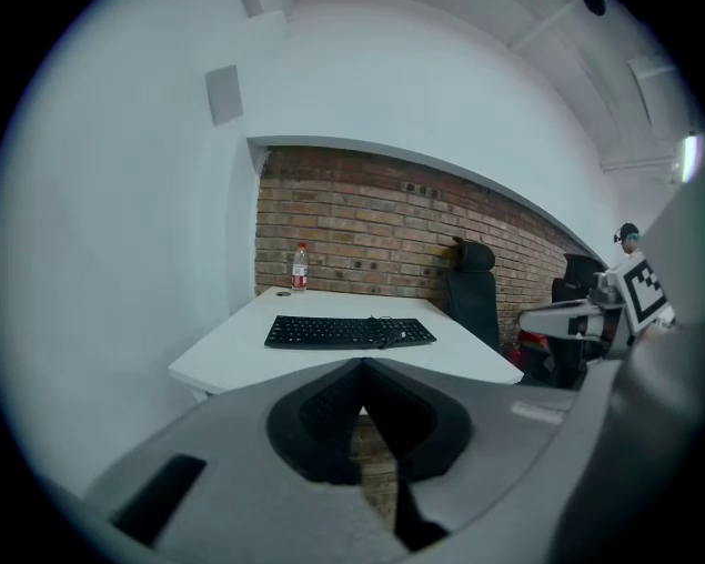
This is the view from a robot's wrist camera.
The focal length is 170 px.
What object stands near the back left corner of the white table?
It is a clear plastic bottle with a red cap.
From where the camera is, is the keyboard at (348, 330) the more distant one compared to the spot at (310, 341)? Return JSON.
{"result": true}
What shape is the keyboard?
The keyboard is a long, thin rectangle.
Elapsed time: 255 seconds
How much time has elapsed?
255 seconds
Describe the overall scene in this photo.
A wide fisheye view shows a white table with a black keyboard and a plastic bottle on it, set against a brick wall with white walls around it. Black chairs stand to the right, where a person is partly visible in the background. Parts of a gripper fill the bottom of the picture, and a black-and-white square marker can be seen at the right.
